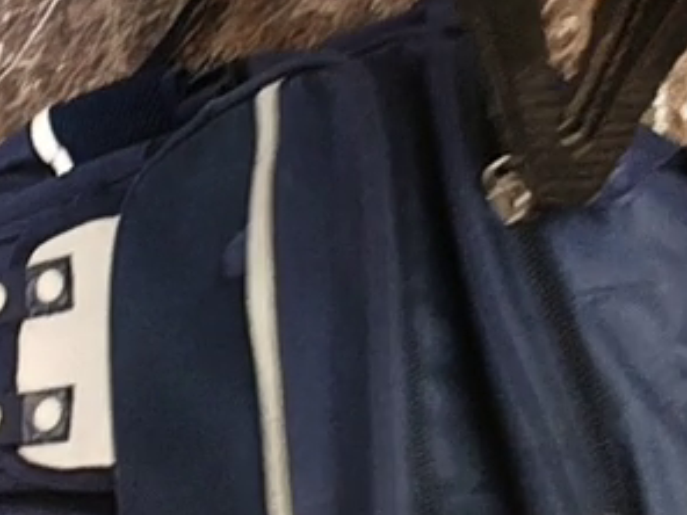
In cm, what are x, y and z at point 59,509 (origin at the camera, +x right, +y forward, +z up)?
(-11.4, 30.1, -10.5)

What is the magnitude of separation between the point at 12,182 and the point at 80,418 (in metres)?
0.147

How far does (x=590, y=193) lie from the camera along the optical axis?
172mm

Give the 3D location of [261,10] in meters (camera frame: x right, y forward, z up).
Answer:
(-0.054, 0.503, 0.161)

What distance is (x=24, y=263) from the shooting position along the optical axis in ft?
1.196

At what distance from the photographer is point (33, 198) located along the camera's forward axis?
38.4 centimetres

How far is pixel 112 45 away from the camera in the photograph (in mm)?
532

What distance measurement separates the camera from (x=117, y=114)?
0.395 metres

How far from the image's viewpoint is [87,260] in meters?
0.350

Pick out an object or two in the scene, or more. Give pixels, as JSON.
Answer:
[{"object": "fabric", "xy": [393, 379]}]

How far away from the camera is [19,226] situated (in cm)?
37.7

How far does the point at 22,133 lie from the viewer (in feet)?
1.325

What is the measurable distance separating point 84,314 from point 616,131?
0.250m
